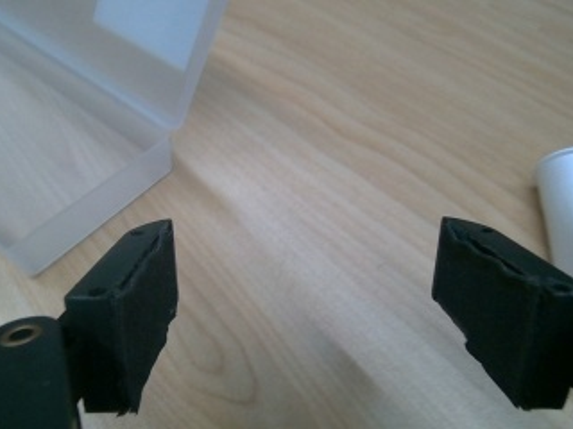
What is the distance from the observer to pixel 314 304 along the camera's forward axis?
137 millimetres

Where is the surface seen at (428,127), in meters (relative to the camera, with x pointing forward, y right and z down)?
(0.197, 0.071, -0.044)

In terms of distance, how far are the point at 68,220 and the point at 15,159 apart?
5.3 centimetres

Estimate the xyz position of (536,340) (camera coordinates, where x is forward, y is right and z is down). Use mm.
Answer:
(67, 42, 21)

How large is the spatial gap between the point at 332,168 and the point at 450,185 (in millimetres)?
53

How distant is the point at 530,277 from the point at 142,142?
0.155 meters

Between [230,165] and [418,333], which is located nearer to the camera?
[418,333]

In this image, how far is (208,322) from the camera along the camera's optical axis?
130 millimetres

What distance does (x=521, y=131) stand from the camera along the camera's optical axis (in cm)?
20.3

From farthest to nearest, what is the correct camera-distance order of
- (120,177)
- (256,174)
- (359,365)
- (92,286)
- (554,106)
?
(554,106) > (256,174) > (120,177) > (359,365) > (92,286)

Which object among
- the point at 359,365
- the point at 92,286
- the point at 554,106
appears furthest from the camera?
the point at 554,106

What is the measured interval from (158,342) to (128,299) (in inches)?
0.74

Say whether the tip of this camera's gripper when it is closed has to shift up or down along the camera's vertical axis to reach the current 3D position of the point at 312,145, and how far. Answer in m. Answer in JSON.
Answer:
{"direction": "up", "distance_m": 0.039}

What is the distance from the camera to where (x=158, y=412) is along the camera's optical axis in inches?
4.47

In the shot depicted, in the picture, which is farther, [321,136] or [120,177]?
[321,136]

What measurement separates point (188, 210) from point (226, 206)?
1.5cm

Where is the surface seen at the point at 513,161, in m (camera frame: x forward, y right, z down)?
(0.189, 0.108, -0.025)

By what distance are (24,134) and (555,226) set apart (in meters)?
0.226

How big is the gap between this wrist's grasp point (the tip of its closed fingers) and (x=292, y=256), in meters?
0.036

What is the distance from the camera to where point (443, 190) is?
0.570 ft

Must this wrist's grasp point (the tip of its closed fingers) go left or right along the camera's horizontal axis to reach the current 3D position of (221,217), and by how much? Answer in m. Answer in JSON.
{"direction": "left", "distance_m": 0.031}

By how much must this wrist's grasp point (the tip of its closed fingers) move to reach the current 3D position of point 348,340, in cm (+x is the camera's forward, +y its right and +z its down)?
(1.8, 1.6, 3.6)

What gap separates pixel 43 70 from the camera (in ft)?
0.645

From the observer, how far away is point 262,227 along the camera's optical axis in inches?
6.04

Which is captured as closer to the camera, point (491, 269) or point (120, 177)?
point (491, 269)

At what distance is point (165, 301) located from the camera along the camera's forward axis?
0.085 metres

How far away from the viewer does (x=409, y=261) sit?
0.151 m
